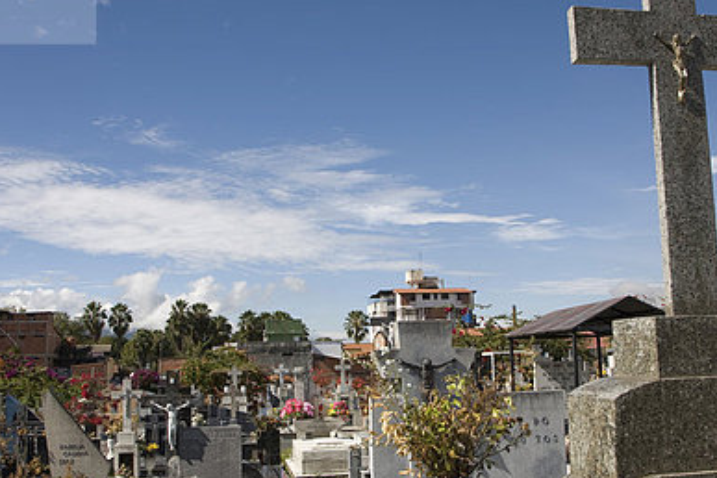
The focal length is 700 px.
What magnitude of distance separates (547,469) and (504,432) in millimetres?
4009

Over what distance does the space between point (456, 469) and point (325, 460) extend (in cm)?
1074

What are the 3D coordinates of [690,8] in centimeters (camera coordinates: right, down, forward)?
(237, -164, 502)

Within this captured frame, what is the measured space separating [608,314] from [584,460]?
9121mm

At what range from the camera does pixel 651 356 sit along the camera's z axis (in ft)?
14.1

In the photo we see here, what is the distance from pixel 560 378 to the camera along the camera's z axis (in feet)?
59.4

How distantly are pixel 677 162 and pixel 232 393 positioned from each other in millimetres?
12227

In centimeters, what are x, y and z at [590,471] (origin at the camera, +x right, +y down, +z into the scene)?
(147, 148, 430)

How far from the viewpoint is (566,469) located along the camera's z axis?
8.13 m

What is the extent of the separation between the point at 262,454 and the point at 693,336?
37.3 feet

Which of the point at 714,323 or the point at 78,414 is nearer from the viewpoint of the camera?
the point at 714,323

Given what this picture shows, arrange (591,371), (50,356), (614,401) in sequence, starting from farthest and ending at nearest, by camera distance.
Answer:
(50,356), (591,371), (614,401)

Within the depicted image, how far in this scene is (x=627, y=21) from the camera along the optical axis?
4.86m

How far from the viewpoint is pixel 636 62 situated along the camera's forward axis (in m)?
4.85

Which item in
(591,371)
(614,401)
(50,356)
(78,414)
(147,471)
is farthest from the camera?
(50,356)

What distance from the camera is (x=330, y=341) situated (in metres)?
66.8

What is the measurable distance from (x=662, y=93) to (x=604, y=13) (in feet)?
2.22

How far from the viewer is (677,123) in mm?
4775

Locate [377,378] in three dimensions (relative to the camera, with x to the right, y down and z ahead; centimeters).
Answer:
(21, 157, 766)

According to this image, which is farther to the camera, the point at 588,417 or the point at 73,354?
the point at 73,354

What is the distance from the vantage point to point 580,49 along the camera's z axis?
15.5 feet

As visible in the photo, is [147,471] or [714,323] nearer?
[714,323]

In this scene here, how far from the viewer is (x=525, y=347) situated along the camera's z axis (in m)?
23.3
